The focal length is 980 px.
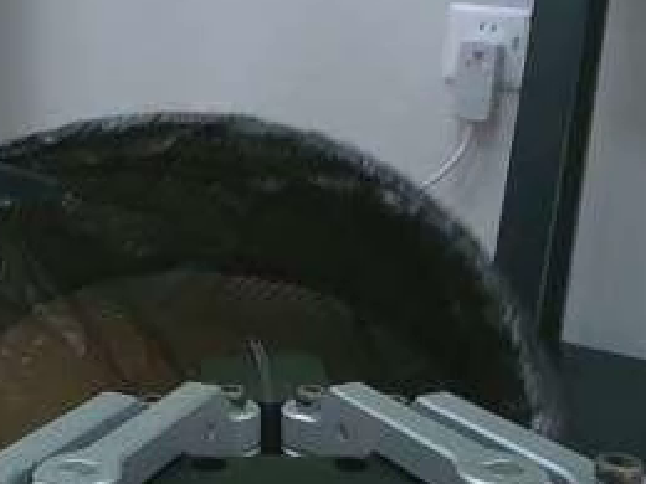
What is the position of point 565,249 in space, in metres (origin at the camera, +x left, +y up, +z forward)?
(-0.232, -0.005, 0.982)

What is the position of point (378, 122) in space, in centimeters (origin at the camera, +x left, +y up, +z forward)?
(-6.2, 13.9, 113.6)

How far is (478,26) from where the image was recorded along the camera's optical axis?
106.3cm

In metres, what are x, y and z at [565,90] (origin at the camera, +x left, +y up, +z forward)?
(-0.191, 0.122, 0.795)

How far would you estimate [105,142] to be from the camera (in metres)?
0.301

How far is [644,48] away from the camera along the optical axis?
102.8cm

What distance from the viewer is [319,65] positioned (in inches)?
44.96

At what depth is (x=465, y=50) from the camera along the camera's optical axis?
1059mm

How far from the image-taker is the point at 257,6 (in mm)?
1146

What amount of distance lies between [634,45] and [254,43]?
42.5cm

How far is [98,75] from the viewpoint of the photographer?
1.242 meters

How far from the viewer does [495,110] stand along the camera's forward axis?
1085 millimetres

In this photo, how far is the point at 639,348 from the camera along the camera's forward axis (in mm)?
1115

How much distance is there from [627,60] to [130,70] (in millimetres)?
593
